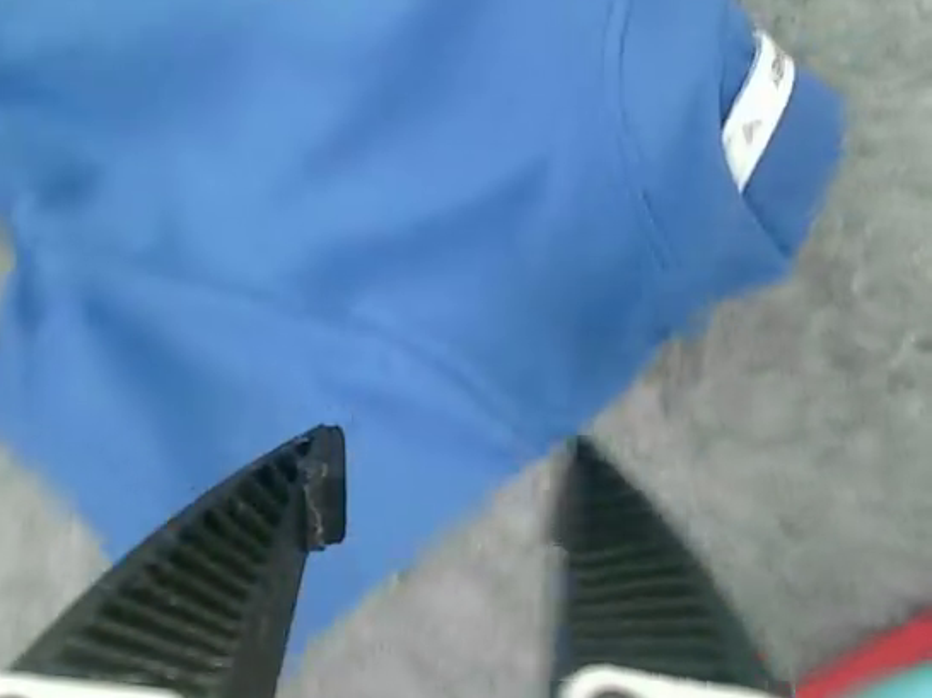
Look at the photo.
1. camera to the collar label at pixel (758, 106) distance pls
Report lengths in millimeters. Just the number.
206
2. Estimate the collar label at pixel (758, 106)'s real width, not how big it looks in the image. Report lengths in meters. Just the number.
0.014
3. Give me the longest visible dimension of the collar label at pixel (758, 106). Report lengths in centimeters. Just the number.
3.6
